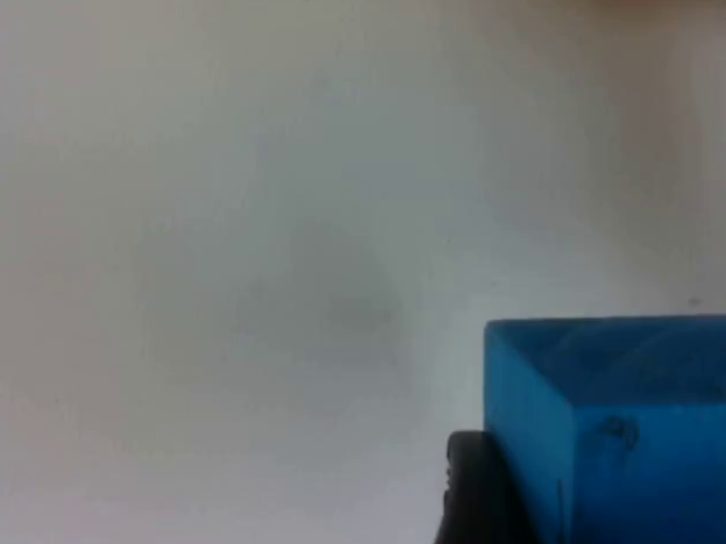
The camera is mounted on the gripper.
the point at column 37, row 217 distance to camera: 214mm
the point at column 405, row 15 z-depth: 238mm
the point at column 612, row 24 depth from viewpoint: 250mm
depth of the point at column 41, row 340: 211mm
depth reading for the point at column 280, row 324: 223mm
